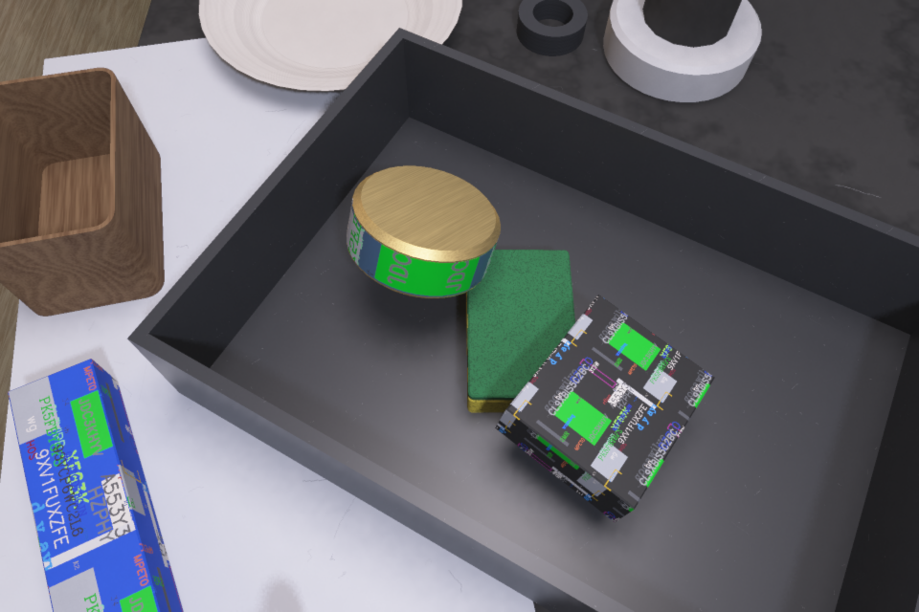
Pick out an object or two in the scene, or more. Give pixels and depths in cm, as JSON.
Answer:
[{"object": "can", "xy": [421, 231], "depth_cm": 36.7}]

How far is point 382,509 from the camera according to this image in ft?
1.211

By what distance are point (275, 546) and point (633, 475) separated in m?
0.192

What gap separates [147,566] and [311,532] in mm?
81

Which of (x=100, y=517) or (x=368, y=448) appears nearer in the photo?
(x=100, y=517)

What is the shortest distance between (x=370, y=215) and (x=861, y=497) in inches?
12.26

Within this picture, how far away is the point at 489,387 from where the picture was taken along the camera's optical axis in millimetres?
381

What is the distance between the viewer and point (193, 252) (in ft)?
1.501

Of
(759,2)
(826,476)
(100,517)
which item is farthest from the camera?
(759,2)

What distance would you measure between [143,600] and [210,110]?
34.6 cm

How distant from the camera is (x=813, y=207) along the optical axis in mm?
390

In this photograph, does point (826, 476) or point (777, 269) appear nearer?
point (826, 476)

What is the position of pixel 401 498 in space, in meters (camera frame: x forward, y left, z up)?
(0.311, 0.026, -0.087)

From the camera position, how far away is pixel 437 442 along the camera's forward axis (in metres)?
0.395

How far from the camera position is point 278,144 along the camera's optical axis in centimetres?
50.2

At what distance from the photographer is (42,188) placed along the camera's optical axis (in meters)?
0.477

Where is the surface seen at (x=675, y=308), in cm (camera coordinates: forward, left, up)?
(43.8, -13.7, -0.2)

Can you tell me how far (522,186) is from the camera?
1.582 feet
